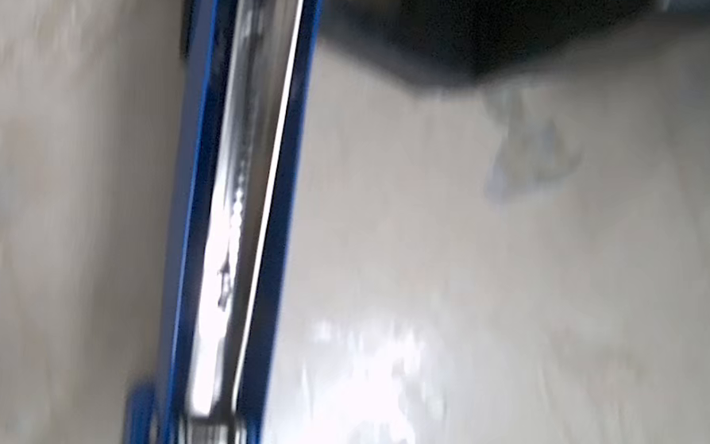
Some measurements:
Operator: Point (111, 408) or point (329, 433): which one is farther away from the camera?
Robot: point (329, 433)
Operator: Point (272, 155) or point (690, 225): which one is farther away from the camera?
Robot: point (690, 225)
Operator: Point (179, 16) or point (247, 95): which one is farther away from the camera?
Robot: point (179, 16)
Operator: How far off is point (190, 338) from whoever took this picture, in millimetres?
Robot: 109
Operator: how far point (690, 225) from point (247, 95)
Give it in millimetres.
Robot: 160
Operator: Taking depth into account, what's the distance between point (190, 338) and point (329, 433), in millimetres?
Robot: 62
